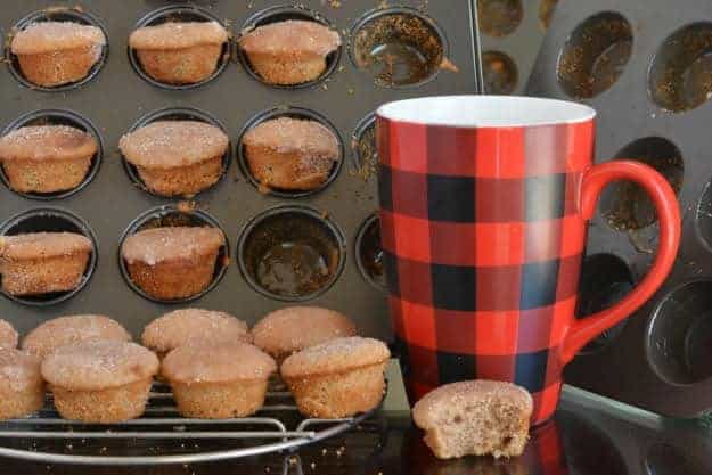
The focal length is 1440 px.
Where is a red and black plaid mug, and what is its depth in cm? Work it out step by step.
Location: (497, 237)
Opposite edges: (492, 96), (533, 422)
Span in the image = sqrt((533 - 492)^2 + (422 - 96)^2) = 329 px
Physical span ≈ 14.2 cm
Distance from the camera = focal length * physical span / span in the image = 1440 * 14.2 / 329 = 62.2 cm
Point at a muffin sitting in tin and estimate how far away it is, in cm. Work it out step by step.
Location: (176, 155)
Opposite edges: (121, 152), (221, 157)
Span in the image = sqrt((221 - 121)^2 + (157 - 152)^2) = 100 px
Physical span ≈ 5.1 cm
Distance from the camera = focal length * physical span / span in the image = 1440 * 5.1 / 100 = 73.4 cm
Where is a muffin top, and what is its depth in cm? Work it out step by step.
Location: (99, 365)
Opposite edges: (42, 368), (157, 361)
Span in the image = sqrt((157 - 42)^2 + (368 - 361)^2) = 115 px
Physical span ≈ 5.0 cm
Distance from the camera = focal length * physical span / span in the image = 1440 * 5.0 / 115 = 62.6 cm
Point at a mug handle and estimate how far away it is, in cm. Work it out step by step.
Location: (660, 262)
Opposite edges: (566, 362), (646, 166)
Span in the image = sqrt((646 - 566)^2 + (362 - 166)^2) = 212 px
Physical span ≈ 9.1 cm
Distance from the camera = focal length * physical span / span in the image = 1440 * 9.1 / 212 = 61.8 cm
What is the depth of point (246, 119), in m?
0.748
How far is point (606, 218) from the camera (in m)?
0.699
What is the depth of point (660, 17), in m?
0.694
